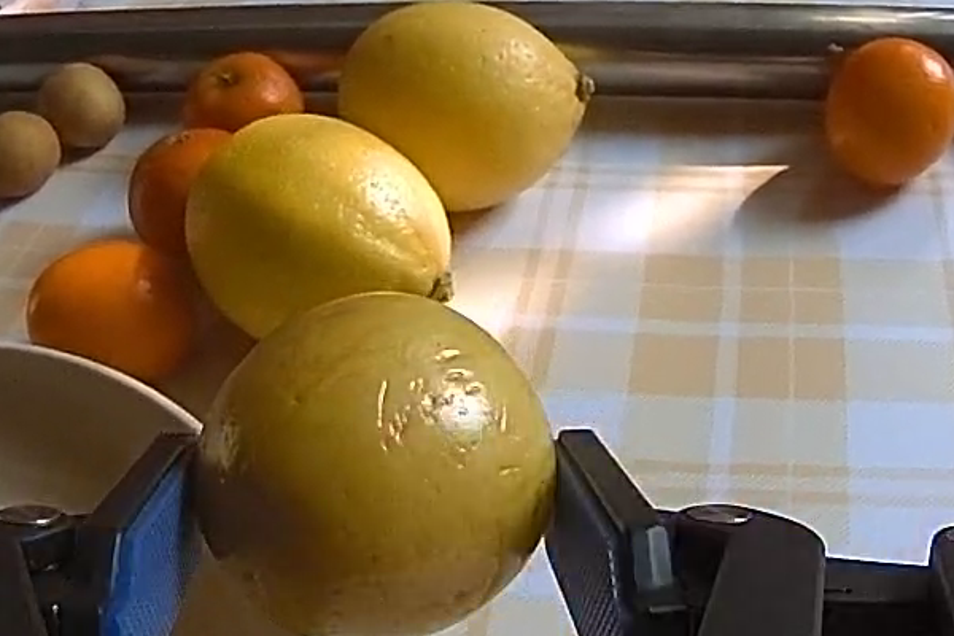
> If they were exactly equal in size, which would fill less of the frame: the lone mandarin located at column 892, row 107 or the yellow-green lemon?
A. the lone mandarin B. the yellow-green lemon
A
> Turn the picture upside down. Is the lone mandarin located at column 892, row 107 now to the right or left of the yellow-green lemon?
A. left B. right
A
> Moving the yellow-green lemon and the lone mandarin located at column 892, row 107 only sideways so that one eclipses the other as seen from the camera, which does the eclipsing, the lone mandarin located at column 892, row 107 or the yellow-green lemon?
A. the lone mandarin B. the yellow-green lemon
B
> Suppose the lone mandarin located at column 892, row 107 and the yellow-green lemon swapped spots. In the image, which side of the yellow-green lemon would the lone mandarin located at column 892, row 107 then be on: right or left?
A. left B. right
A
